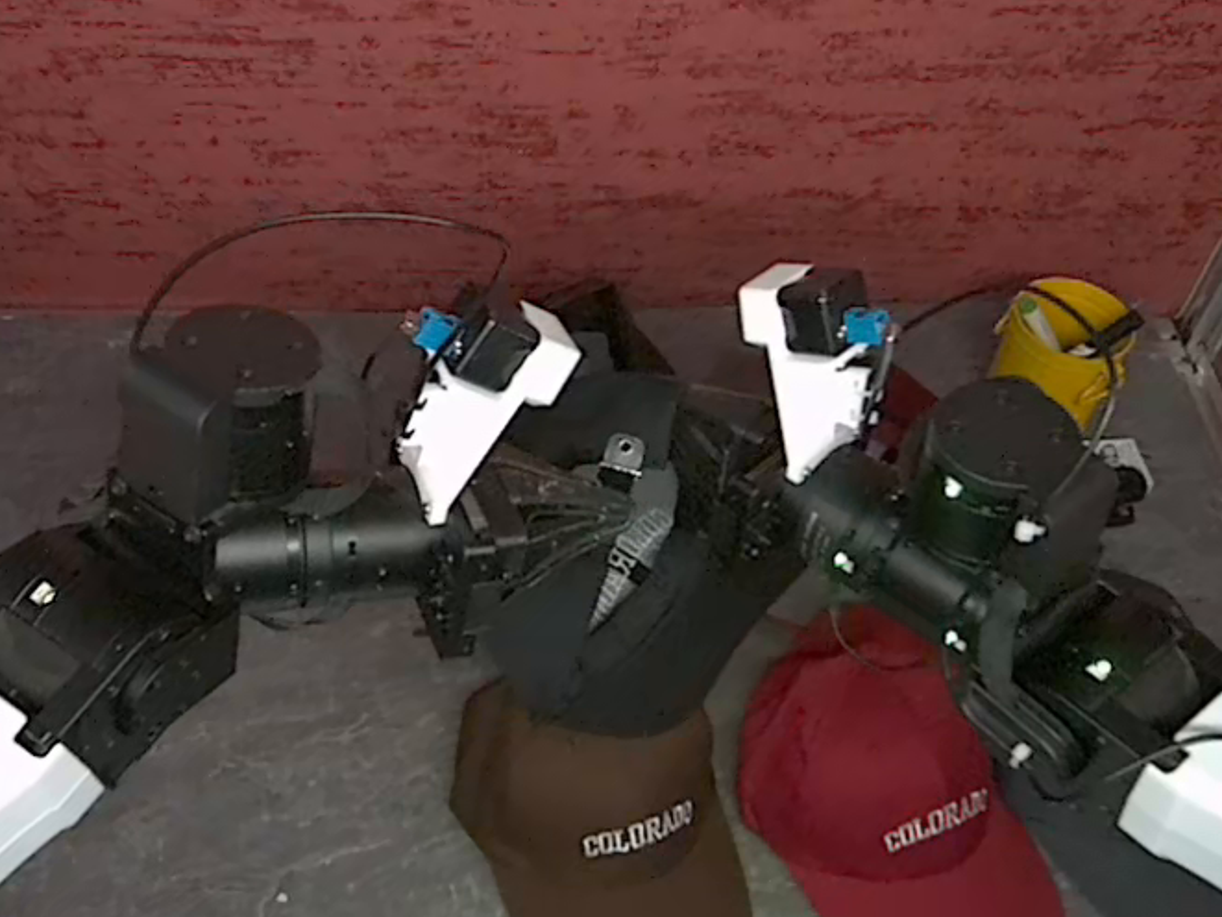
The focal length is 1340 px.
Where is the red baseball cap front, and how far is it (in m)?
(886, 799), 0.854 m
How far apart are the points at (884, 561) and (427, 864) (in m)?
0.456
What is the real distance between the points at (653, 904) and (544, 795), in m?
0.109
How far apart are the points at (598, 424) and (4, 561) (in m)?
0.298
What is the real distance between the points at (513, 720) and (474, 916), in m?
0.135
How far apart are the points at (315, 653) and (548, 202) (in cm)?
43.4
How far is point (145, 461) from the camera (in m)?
0.482
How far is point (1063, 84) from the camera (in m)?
1.067
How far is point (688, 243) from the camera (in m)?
1.183
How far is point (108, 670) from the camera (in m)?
0.455
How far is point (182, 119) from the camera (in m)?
1.095
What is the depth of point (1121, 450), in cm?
113.2
